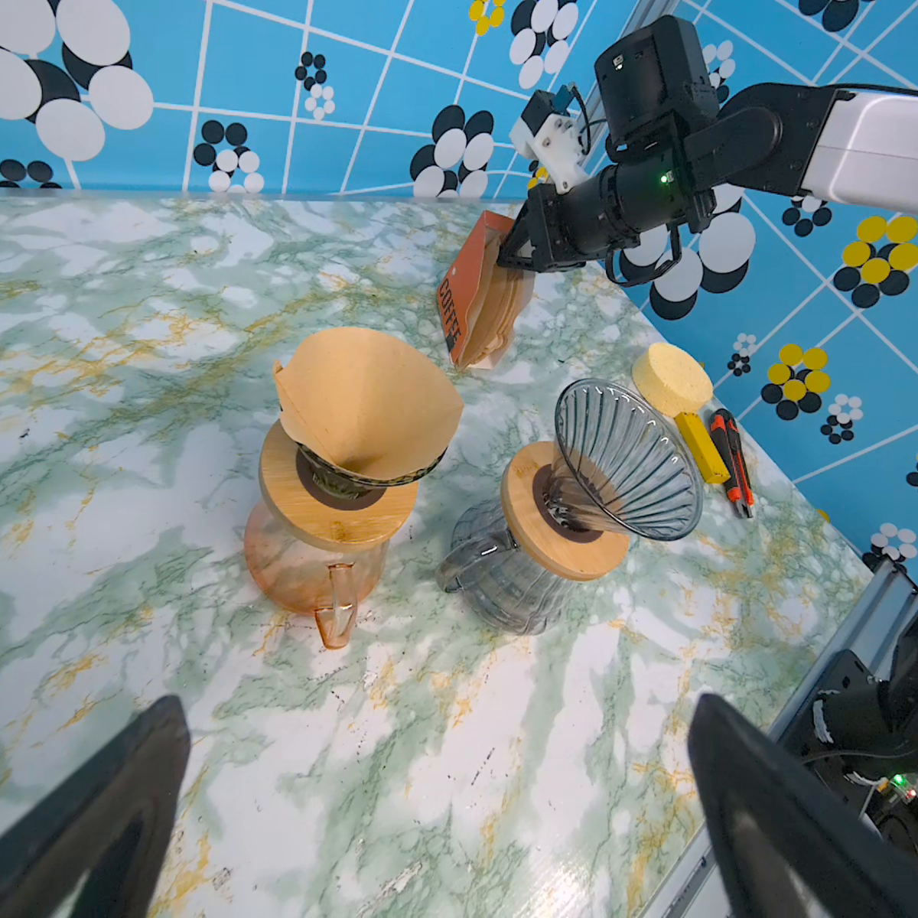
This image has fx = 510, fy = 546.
- Which direction, left or right from the camera's perspective, does the paper cone travel if someone pushes it directly away from the dripper?
- Left
- A stop to keep the grey server from being dragged toward the gripper should go on which side of the grey server, left or right, in the camera's view?
- Left
- A person stands opposite the camera, facing it. Is 'reach right from the dripper' the right advice for getting the paper cone?
- Yes
- Swiping the grey server away from the gripper: right or left, from the camera's view?
- Right
